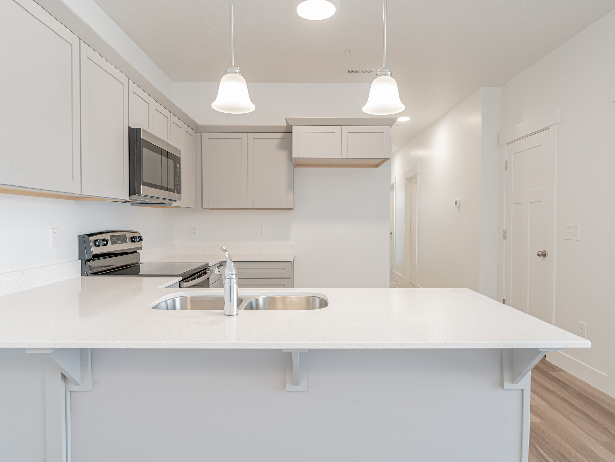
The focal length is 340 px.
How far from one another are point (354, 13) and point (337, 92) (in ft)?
4.15

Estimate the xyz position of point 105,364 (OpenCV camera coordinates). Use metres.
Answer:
(-0.75, 0.50, 1.29)

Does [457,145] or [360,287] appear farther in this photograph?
[457,145]

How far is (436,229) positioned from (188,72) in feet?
13.2

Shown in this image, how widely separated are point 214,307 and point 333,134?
87.3 inches

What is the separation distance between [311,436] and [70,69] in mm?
1980

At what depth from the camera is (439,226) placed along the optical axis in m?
5.21

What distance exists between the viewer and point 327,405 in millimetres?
1292

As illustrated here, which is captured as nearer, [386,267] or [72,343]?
[72,343]

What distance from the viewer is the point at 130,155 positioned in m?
2.28

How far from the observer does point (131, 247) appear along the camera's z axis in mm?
2736

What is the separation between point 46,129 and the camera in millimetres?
1534

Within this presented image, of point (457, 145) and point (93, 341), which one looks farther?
point (457, 145)

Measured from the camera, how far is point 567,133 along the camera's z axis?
9.46ft

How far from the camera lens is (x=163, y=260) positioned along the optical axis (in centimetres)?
314

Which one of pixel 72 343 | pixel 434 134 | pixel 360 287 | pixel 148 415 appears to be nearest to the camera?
pixel 72 343

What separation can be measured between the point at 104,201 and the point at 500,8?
124 inches

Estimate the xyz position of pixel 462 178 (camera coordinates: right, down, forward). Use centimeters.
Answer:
(199, -67, 440)

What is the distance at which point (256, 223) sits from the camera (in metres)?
3.79

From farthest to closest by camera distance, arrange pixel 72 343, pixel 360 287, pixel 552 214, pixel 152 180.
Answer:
pixel 360 287, pixel 552 214, pixel 152 180, pixel 72 343

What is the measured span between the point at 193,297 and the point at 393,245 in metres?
7.07

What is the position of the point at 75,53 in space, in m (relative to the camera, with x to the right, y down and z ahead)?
(-1.15, -0.88, 1.71)

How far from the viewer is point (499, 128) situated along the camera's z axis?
12.8 feet
